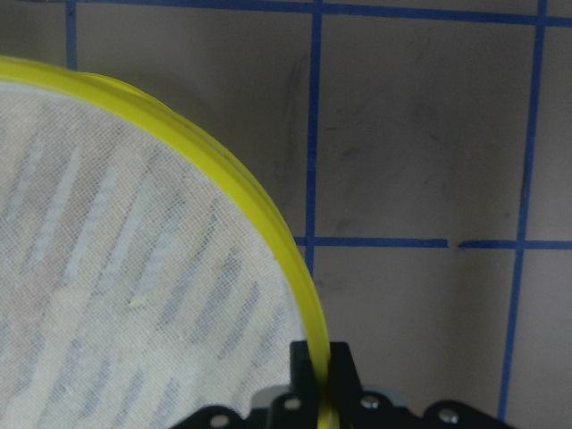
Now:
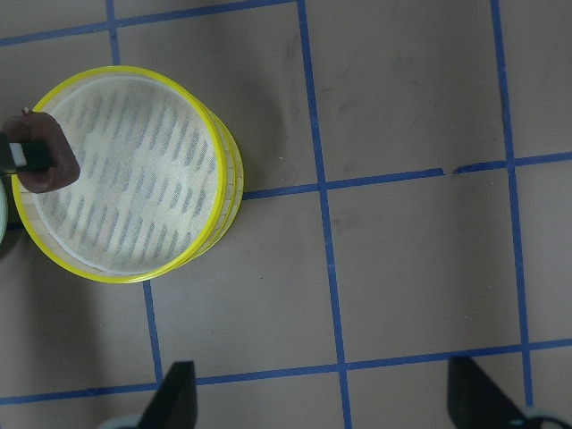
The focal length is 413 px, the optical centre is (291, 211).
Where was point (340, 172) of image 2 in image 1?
[332, 228]
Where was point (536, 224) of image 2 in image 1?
[534, 314]
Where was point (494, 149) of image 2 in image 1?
[506, 227]
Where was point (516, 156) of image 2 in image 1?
[527, 238]
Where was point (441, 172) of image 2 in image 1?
[445, 245]
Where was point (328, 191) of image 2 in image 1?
[315, 248]
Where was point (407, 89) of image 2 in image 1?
[424, 144]
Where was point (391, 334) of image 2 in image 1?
hidden
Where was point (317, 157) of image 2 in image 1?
[309, 207]
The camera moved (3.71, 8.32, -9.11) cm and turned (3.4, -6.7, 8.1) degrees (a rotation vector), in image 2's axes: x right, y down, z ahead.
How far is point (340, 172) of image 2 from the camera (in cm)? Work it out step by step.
In image 1: (332, 228)
Lens distortion: small
Without the rotation = (332, 228) rotated by (-3.4, 6.7, -8.1) degrees = (385, 244)
Disparity in y = 244 - 172 = 72 px
Pixels from centre = 244 - 211 = 33 px
Depth = (focal length · move down - pixels from centre · move ahead) / disparity = (413 · 8.32 - 33 · (-9.11)) / 72 = (3436.16 - (-300.63)) / 72 = 3736.79 / 72 = 51.9 cm
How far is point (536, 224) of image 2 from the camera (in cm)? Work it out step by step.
In image 1: (534, 314)
Lens distortion: small
Without the rotation = (534, 314) rotated by (-3.4, 6.7, -8.1) degrees = (624, 308)
Disparity in x = 624 - 536 = 88 px
Pixels from centre = 624 - 291 = 333 px
Depth = (focal length · move right - pixels from centre · move ahead) / disparity = (413 · 3.71 - 333 · (-9.11)) / 88 = (1532.23 - (-3033.63)) / 88 = 4565.86 / 88 = 51.9 cm
